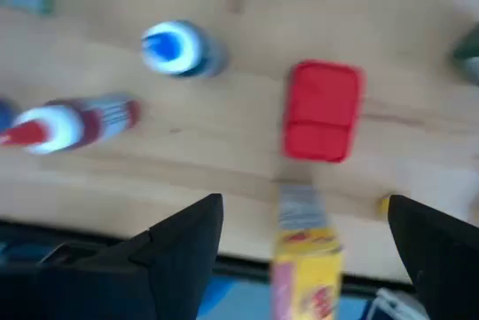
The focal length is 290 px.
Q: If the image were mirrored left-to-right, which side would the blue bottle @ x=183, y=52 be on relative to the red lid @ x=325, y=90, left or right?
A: Right.
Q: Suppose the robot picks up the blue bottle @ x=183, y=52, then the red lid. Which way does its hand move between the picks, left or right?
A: Right.
